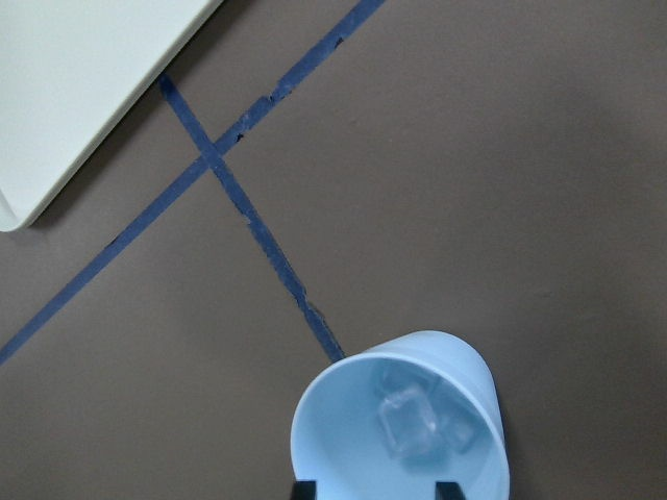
The distance from the cup located at <344, 418> to the spot at pixel <118, 166> is 22cm.
The distance from the spot at pixel <523, 382> to the spot at pixel <16, 75> is 38cm.
The distance from the spot at pixel <151, 178> to the spot at pixel <313, 63> is 12cm.
The distance from the spot at pixel <77, 408> to the spot at pixel <300, 415> is 24cm.
